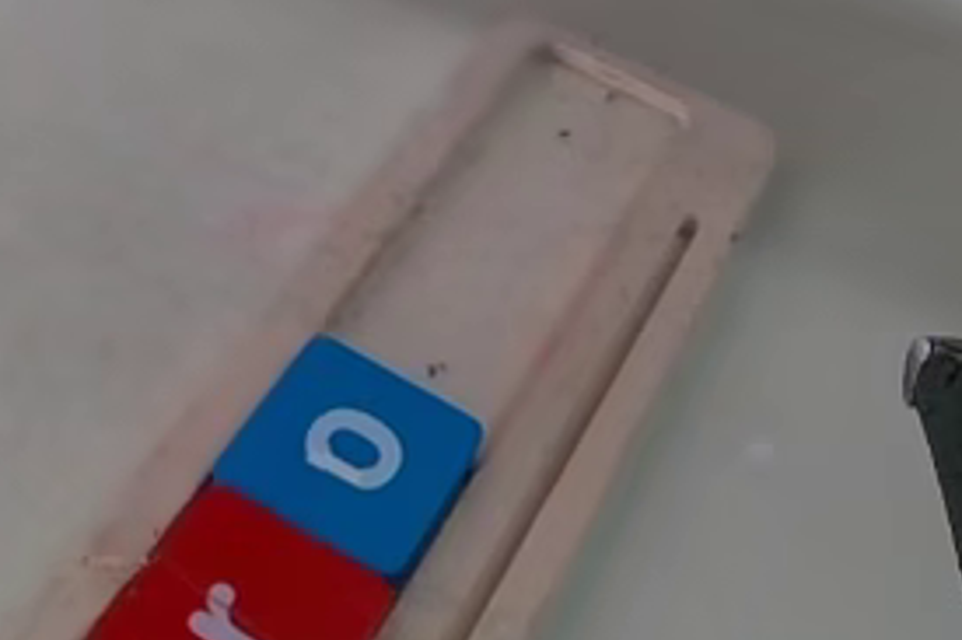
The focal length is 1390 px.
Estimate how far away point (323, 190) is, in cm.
23.4
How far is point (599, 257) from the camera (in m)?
0.23
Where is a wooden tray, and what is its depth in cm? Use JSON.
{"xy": [578, 281], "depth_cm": 22.8}
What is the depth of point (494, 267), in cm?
22.8
